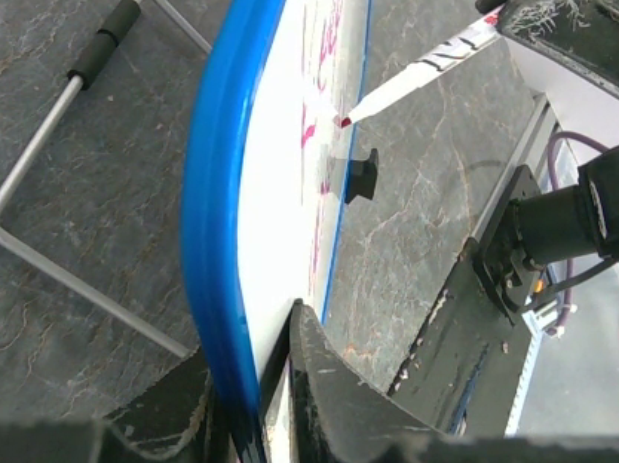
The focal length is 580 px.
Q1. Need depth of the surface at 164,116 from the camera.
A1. 272 millimetres

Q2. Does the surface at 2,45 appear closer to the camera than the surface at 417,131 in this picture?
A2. yep

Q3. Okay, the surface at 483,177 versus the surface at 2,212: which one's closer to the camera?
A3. the surface at 2,212

